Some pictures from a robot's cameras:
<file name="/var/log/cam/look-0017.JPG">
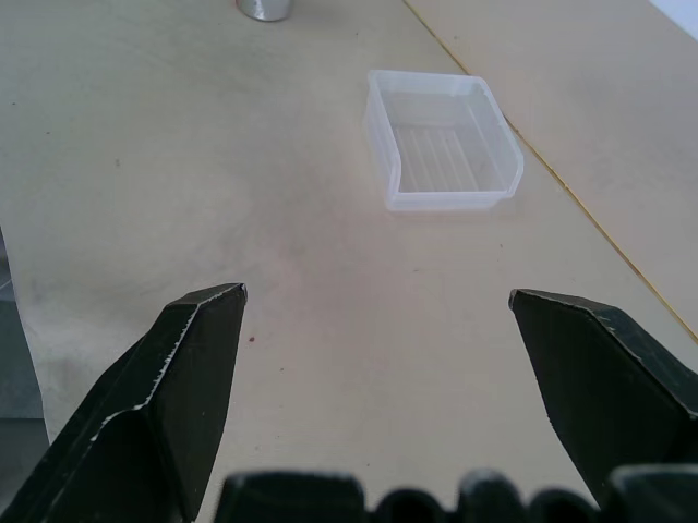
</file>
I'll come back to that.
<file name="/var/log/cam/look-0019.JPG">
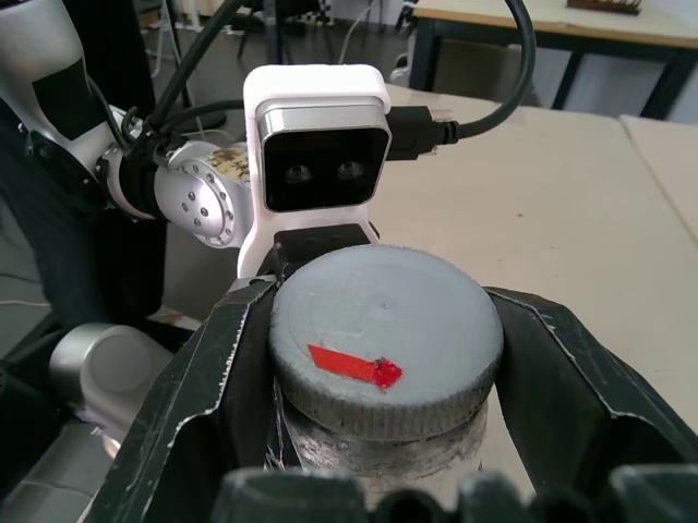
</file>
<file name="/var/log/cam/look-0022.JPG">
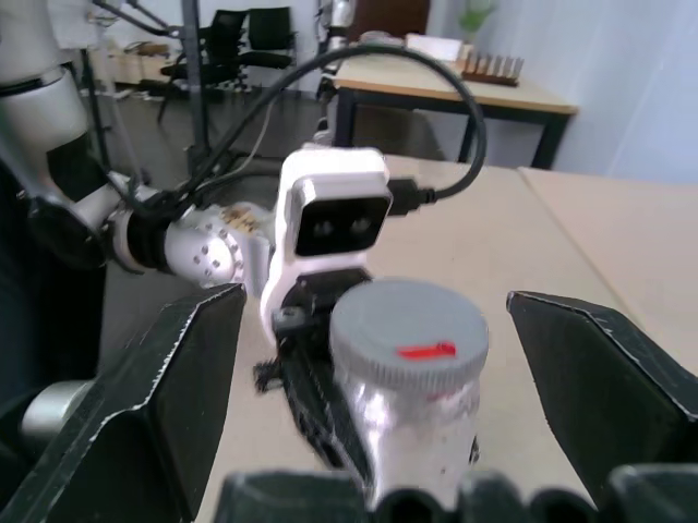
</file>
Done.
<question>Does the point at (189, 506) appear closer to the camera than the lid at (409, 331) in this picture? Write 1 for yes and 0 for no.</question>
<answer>1</answer>
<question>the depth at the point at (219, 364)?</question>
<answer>8.4cm</answer>
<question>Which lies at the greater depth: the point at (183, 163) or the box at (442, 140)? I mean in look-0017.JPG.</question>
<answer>The box at (442, 140)</answer>
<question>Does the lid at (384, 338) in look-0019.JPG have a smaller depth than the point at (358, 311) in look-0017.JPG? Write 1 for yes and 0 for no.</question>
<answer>1</answer>
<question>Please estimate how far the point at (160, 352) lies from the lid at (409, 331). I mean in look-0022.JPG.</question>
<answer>7.8cm</answer>
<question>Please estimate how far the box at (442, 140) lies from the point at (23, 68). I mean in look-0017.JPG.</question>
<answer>32.4cm</answer>
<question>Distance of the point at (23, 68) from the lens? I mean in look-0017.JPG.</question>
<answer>31.1cm</answer>
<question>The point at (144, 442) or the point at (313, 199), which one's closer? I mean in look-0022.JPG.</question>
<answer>The point at (144, 442)</answer>
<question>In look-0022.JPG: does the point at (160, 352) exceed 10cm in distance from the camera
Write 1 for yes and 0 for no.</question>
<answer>0</answer>
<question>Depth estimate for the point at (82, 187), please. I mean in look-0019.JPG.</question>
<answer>28.7cm</answer>
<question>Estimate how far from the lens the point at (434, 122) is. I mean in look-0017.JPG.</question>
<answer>36.8cm</answer>
